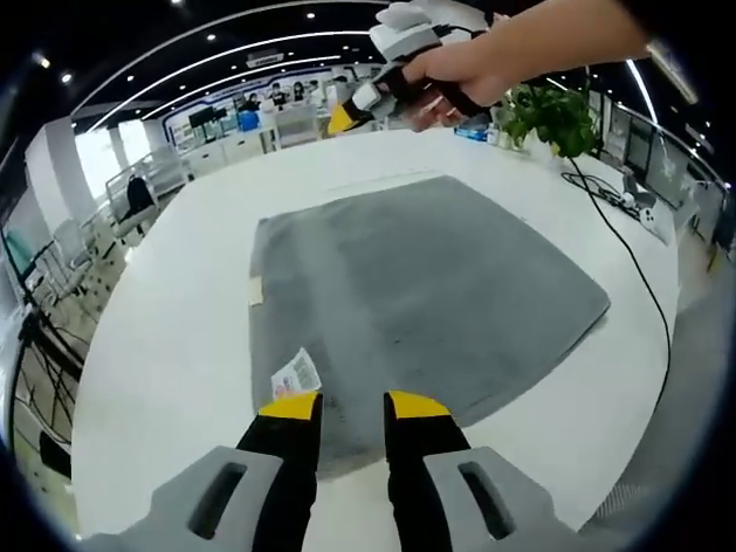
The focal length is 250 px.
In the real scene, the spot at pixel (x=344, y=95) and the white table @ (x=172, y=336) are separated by 360.0 cm, point to point.
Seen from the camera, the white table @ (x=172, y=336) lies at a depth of 20.6 cm.
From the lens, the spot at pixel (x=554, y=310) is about 19.9 cm away.
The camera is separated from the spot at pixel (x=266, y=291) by 25.0 cm.
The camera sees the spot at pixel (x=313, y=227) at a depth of 34.1 cm.
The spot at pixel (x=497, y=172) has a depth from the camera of 51.0 cm.
